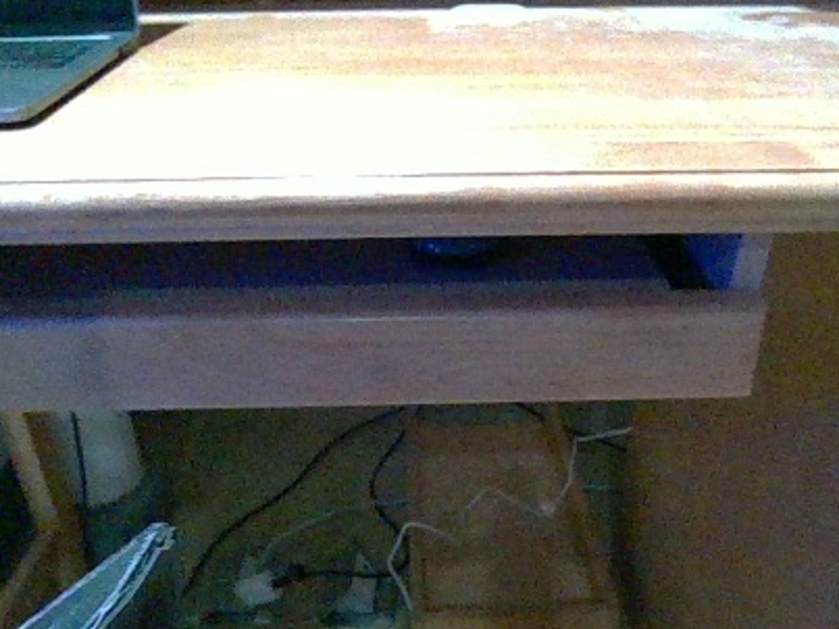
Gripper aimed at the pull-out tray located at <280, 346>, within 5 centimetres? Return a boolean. false
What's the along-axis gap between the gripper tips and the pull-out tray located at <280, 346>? 24.4 centimetres from the fingertips.
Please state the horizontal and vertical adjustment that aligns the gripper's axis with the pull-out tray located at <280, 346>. Move the gripper 8.1 centimetres left and 10.2 centimetres down.
